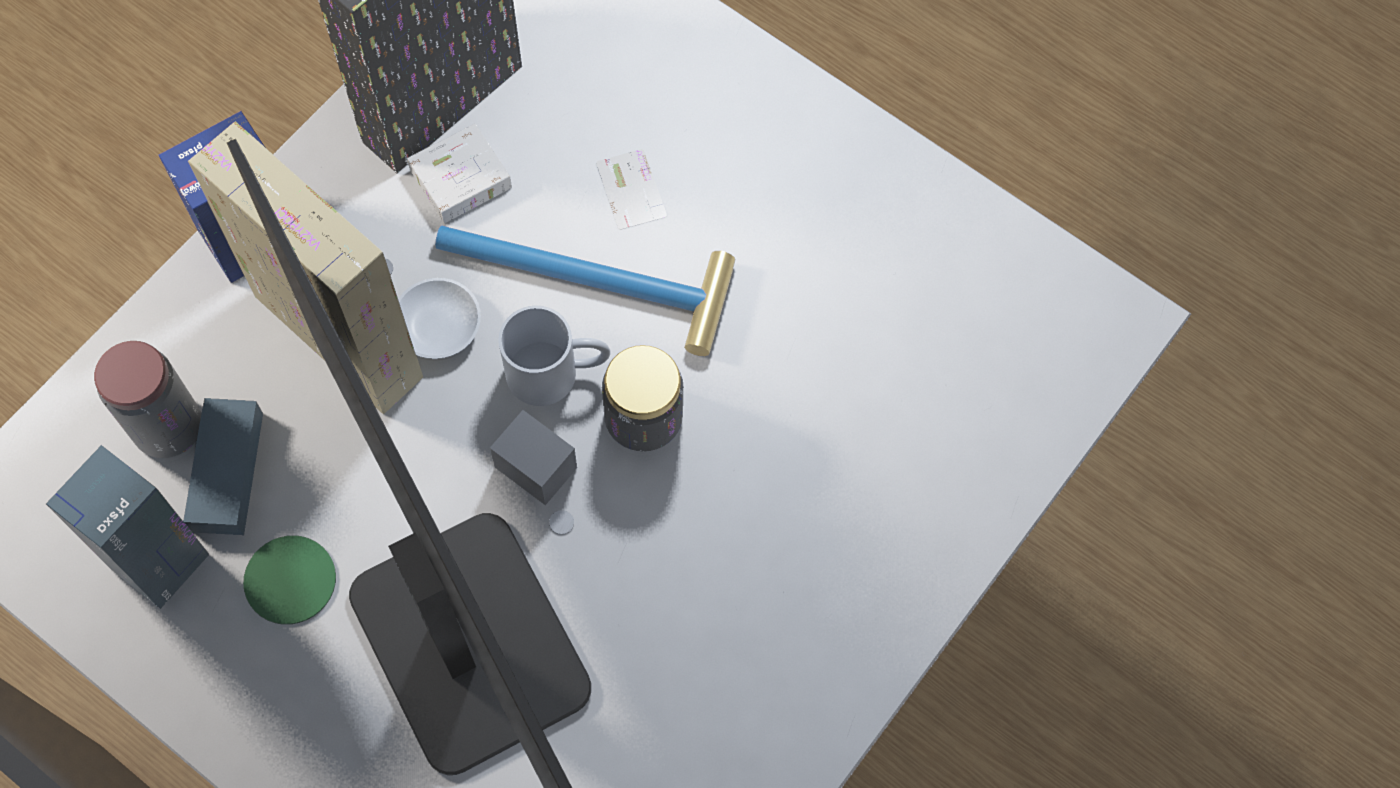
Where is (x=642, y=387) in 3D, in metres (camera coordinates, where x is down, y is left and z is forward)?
(-0.006, 0.055, 1.728)

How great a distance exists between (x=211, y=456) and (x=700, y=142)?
61.1cm

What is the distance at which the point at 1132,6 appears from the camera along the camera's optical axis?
3.052 m

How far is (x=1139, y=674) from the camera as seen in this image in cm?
261.8

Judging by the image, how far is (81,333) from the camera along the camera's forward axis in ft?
9.149

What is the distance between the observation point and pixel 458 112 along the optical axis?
76.09 inches

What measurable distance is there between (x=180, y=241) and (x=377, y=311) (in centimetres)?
133.0

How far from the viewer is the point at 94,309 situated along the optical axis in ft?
9.201

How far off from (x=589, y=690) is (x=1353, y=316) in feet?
5.433

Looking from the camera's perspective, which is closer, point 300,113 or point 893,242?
point 893,242

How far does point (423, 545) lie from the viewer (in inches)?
59.09

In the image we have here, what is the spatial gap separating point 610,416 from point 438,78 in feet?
1.318

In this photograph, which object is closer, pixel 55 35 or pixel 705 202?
pixel 705 202

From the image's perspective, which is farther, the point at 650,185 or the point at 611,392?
the point at 650,185

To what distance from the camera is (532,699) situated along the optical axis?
5.584 ft

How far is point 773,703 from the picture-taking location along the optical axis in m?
1.715

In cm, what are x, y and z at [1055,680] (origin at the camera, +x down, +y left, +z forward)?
(41.6, -51.6, 261.2)
